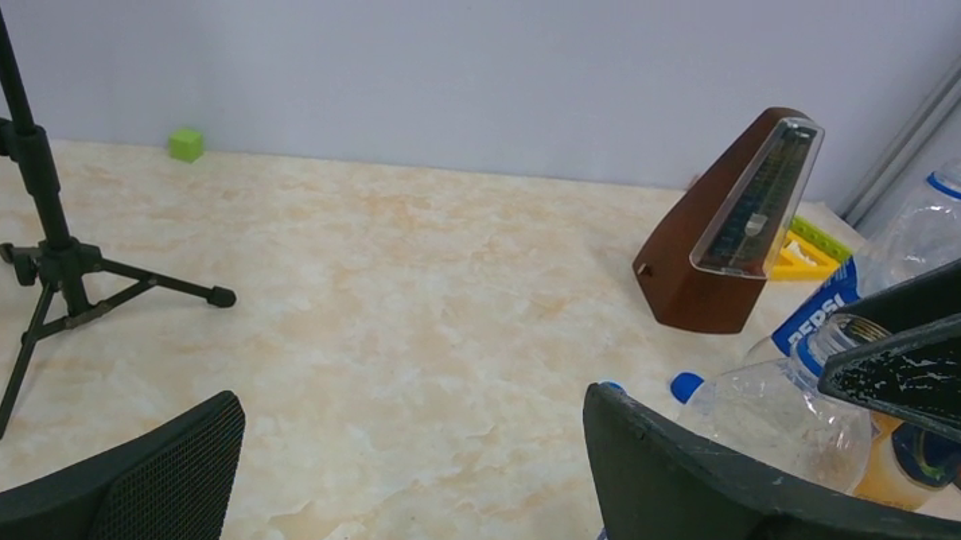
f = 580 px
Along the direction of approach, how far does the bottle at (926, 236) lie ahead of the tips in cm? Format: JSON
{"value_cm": 21.1}
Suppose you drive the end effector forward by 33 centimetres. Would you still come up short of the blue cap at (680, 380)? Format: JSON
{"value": false}
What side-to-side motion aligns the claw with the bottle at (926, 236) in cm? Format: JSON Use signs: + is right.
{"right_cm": 34.1}
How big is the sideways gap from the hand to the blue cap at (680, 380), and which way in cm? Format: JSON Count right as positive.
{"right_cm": 22.8}
